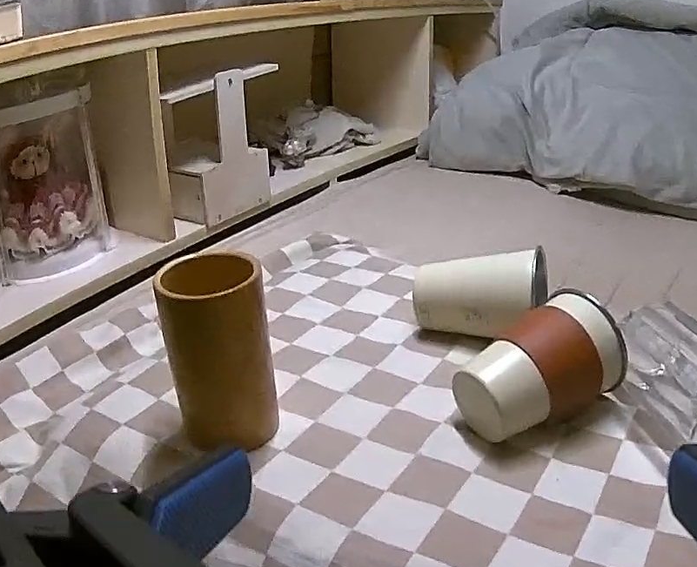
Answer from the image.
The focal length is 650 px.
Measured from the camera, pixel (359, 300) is 62.0 cm away.
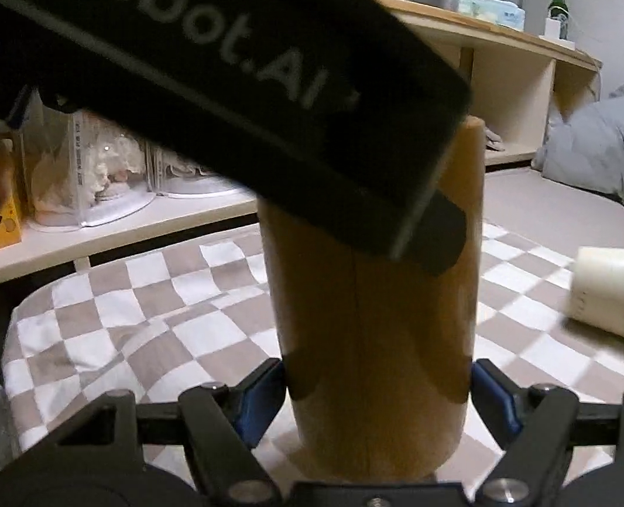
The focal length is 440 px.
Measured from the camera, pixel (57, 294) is 34.3 cm away.
